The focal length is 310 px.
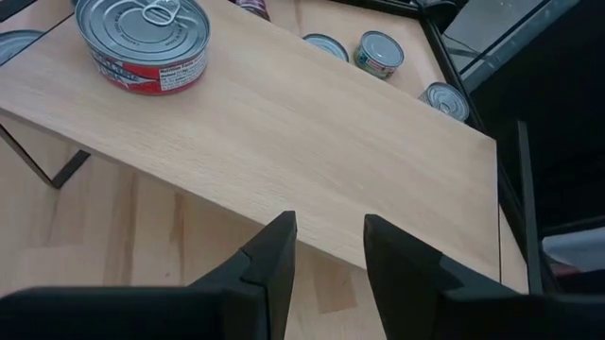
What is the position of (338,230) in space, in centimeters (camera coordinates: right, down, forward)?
(2.5, 4.3, 22.2)

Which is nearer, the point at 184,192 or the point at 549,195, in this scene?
the point at 184,192

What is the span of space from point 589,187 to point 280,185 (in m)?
1.433

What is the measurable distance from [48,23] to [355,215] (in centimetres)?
45.9

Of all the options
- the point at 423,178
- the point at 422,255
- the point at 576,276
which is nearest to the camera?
the point at 422,255

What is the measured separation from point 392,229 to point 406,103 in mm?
249

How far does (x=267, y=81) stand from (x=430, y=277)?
0.232 metres

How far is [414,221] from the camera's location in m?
0.247

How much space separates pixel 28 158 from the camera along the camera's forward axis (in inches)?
10.21

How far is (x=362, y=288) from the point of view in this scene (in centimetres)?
36.6

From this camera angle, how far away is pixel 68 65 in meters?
0.214

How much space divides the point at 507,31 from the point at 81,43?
1.698m

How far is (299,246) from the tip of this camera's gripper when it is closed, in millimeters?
114

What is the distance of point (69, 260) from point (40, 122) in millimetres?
158

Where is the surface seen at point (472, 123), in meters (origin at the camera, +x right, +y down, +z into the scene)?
(0.307, -0.089, 0.554)

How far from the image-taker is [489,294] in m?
0.056

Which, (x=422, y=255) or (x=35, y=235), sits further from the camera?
(x=35, y=235)

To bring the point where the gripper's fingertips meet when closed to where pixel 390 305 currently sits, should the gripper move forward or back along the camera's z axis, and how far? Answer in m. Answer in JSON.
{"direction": "back", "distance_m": 0.028}

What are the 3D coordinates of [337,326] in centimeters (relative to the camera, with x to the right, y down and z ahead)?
(3.7, 17.1, 33.6)

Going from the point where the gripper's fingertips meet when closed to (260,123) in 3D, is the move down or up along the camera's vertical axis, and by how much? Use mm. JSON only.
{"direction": "up", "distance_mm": 57}

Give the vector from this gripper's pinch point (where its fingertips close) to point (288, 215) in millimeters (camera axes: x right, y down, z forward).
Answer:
(-16, -4, -11)

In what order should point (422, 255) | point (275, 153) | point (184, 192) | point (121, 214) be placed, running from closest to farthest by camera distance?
point (422, 255) < point (184, 192) < point (275, 153) < point (121, 214)

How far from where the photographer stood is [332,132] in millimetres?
261

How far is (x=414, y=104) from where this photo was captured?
12.35 inches

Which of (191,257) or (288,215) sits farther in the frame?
(191,257)

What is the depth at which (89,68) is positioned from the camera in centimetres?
21.7

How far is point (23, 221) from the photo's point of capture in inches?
11.29
